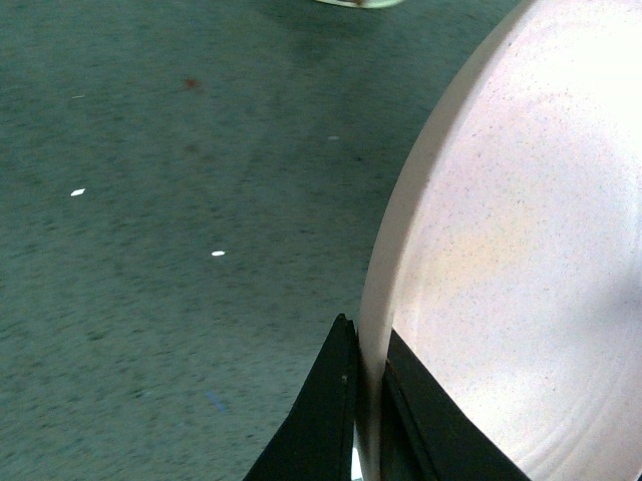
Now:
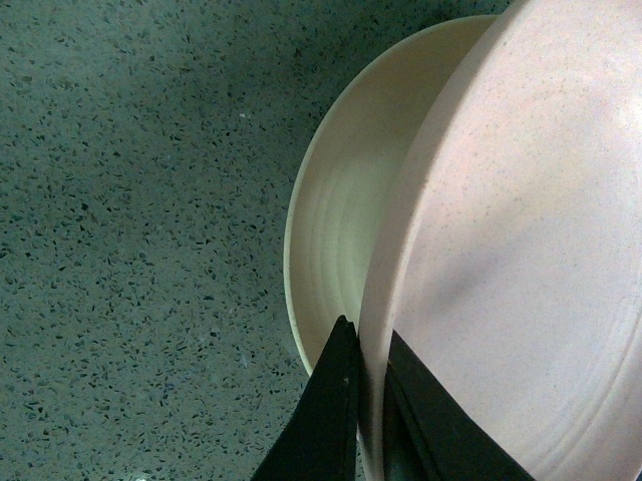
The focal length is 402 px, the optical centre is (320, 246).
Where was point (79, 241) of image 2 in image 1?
hidden
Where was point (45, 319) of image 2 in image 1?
hidden
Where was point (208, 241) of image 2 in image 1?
hidden
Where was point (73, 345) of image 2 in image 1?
hidden
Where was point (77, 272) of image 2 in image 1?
hidden
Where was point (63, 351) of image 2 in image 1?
hidden
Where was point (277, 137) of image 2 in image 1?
hidden
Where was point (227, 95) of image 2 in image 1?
hidden
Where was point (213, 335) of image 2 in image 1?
hidden
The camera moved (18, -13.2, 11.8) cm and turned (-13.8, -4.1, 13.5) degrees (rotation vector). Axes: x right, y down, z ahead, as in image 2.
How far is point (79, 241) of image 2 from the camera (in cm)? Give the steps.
In image 1: hidden, so can't triangulate
Depth by eye ~ 16.8 cm
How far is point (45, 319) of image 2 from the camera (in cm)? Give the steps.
In image 1: hidden, so can't triangulate
Depth by eye ~ 16.5 cm
